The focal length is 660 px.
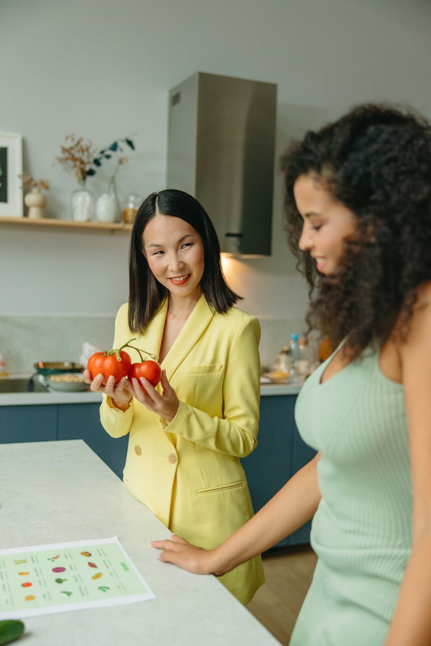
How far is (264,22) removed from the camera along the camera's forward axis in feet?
12.5

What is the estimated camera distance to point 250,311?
392 centimetres

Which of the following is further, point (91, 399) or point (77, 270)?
point (77, 270)

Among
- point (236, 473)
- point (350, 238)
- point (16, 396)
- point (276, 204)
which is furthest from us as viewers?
point (276, 204)

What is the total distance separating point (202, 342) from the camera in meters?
1.68

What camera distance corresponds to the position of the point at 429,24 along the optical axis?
167 inches

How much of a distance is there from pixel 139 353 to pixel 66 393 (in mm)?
1362

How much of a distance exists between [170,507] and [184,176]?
2.21 metres

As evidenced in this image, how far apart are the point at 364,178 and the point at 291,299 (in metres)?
3.23

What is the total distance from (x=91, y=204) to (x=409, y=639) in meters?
2.96

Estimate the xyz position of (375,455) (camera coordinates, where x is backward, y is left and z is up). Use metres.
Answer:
(-0.88, -0.21, -0.18)

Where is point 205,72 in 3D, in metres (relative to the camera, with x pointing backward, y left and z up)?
(-3.66, 0.06, 1.39)

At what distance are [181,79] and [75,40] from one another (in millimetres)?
596

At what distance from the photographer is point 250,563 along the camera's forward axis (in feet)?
5.19

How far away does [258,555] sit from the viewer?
4.96 feet

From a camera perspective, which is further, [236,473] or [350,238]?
[236,473]

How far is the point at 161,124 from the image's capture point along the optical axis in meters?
3.62

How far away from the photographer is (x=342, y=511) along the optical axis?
0.96m

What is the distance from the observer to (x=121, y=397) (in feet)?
5.31

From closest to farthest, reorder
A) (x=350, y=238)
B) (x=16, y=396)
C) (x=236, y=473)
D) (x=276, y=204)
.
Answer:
(x=350, y=238), (x=236, y=473), (x=16, y=396), (x=276, y=204)

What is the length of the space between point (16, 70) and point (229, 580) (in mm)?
2746

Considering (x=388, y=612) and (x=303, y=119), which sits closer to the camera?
(x=388, y=612)

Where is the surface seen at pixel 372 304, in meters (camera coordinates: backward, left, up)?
(-0.81, -0.19, 0.02)
